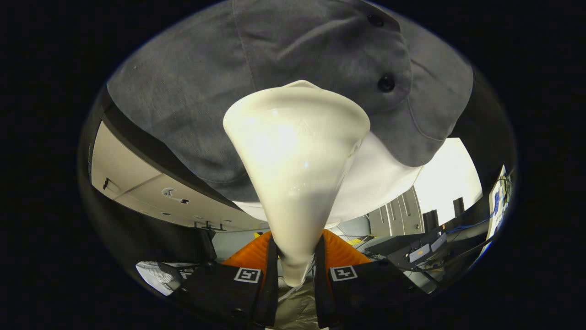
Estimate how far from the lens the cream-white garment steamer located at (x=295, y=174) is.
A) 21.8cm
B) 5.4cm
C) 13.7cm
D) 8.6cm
D)
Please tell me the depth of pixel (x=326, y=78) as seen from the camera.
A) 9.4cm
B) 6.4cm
A)
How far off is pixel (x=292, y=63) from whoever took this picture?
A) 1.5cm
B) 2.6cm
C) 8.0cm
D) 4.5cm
C)
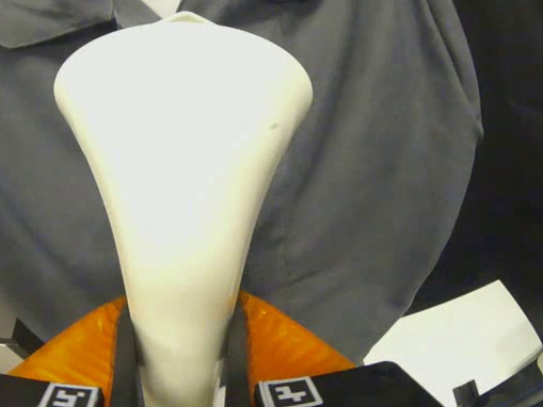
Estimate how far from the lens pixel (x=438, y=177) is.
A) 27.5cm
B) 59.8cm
A)
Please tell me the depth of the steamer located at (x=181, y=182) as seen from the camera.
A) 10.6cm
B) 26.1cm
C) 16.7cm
A)
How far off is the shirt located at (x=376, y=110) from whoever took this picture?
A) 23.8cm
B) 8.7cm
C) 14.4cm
A)
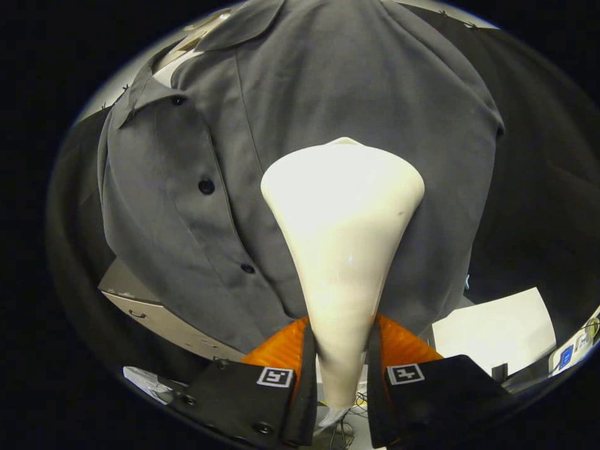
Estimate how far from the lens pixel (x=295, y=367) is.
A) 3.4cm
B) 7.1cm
B)
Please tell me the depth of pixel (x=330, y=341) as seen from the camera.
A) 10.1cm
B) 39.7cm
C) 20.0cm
A)
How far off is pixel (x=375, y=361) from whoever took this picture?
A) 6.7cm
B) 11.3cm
A)
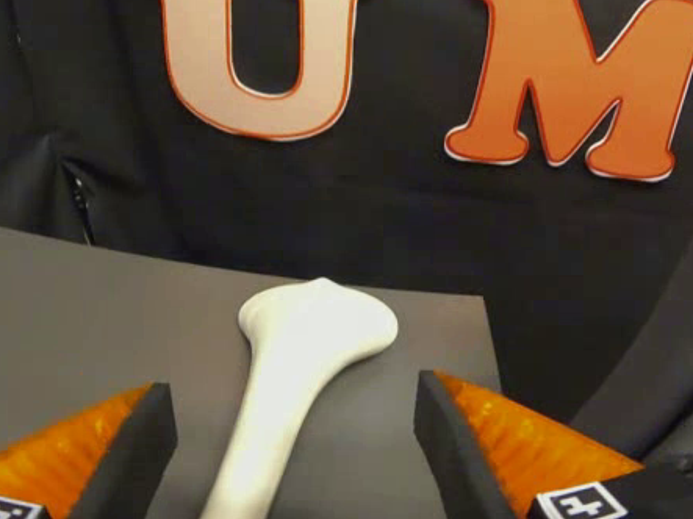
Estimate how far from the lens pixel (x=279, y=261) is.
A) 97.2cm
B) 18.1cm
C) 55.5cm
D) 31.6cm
A)
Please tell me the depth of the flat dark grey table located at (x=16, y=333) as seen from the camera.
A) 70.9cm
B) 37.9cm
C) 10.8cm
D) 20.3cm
B)
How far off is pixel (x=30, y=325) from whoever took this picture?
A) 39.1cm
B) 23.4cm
A)
